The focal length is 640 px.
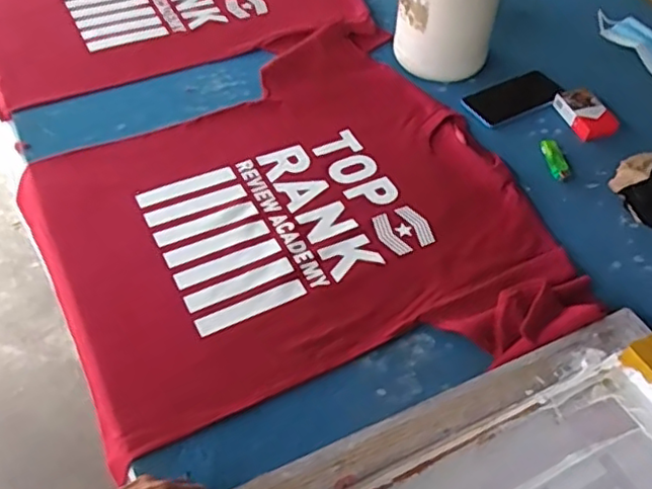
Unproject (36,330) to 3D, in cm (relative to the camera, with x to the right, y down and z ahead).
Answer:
(-75.8, 22.7, 170.3)

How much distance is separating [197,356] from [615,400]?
448mm

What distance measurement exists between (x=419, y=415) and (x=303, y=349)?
15.2 centimetres

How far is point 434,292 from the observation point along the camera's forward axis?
0.747 metres

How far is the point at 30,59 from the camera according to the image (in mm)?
987

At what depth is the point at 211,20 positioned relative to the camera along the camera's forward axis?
1122 millimetres

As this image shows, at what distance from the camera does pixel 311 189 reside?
33.60 inches

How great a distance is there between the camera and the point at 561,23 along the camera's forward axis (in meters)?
1.105

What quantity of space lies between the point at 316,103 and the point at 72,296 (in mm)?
439

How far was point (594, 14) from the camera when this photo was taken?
3.721ft

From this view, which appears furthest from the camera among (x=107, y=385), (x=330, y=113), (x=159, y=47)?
(x=159, y=47)

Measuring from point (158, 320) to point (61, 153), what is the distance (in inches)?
12.16

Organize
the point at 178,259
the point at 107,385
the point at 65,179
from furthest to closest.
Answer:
the point at 65,179 → the point at 178,259 → the point at 107,385

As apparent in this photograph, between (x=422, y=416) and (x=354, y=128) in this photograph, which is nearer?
(x=422, y=416)

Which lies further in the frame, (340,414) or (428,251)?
(428,251)

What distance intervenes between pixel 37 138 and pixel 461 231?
0.591 m

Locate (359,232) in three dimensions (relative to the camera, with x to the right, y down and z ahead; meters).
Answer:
(0.044, -0.015, 0.810)

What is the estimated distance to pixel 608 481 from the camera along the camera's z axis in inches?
23.61

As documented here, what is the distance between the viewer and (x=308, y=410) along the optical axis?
0.645 m

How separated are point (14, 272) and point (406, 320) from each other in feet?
4.888

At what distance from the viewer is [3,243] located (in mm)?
1862

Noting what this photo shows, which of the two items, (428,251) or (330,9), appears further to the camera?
(330,9)

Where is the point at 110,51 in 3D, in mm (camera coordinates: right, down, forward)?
(-343, -309, 1038)
